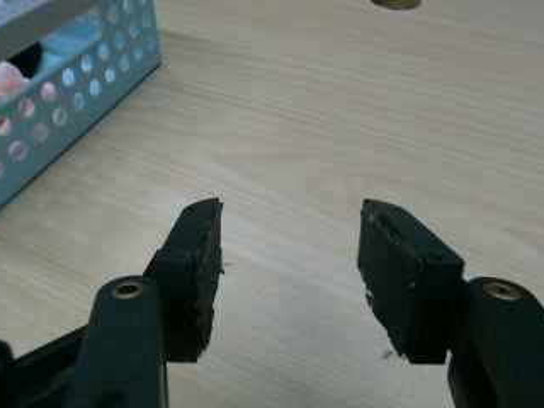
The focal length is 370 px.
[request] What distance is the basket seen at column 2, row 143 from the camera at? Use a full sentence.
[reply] The distance between the lens and the basket seen at column 2, row 143 is 16.8 cm.
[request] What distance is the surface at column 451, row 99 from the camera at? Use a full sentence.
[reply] The distance between the lens and the surface at column 451, row 99 is 25.8 cm.
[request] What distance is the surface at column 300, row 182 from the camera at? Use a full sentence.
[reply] The distance between the lens and the surface at column 300, row 182 is 20.4 cm.
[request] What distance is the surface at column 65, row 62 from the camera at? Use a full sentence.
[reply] The distance between the lens and the surface at column 65, row 62 is 18.6 cm.
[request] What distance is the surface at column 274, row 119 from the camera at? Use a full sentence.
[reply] The distance between the lens and the surface at column 274, row 119 is 23.7 cm.
